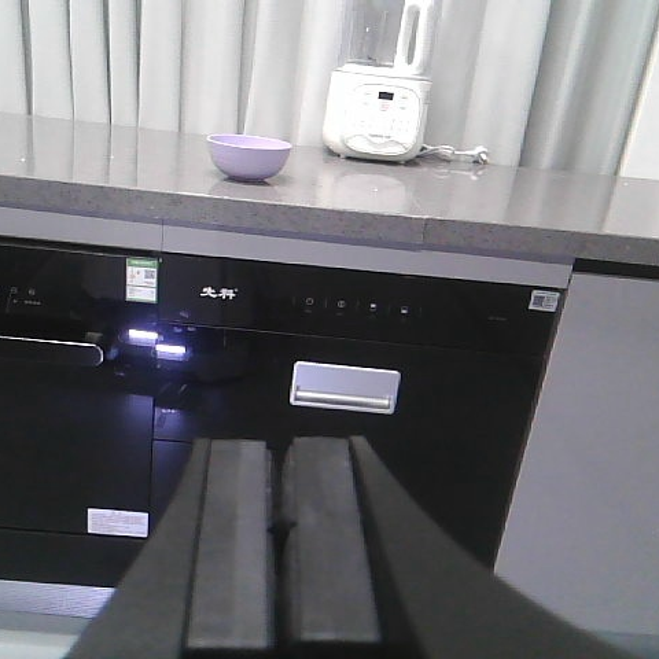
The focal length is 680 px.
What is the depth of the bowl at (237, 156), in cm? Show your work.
Actual size ≈ 11.5 cm
Edge pixels: (210, 155), (286, 160)
Size in the image = sqrt((286 - 210)^2 + (160 - 155)^2) = 76 px
Distance from the camera = focal length * actual size / size in the image = 680 * 11.5 / 76 = 102.9 cm
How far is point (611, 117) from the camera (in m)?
1.532
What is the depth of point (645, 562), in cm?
115.6
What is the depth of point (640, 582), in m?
1.172
